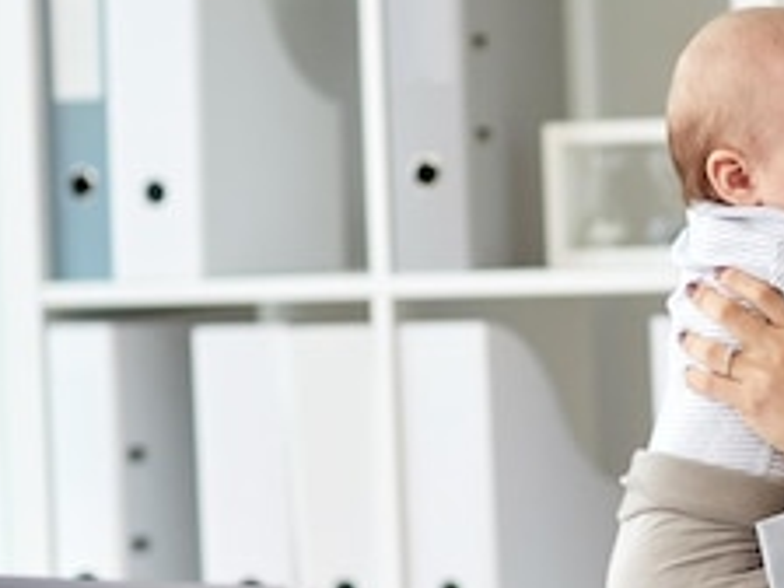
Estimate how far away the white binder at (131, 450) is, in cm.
366.6
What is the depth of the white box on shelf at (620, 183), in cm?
355.3
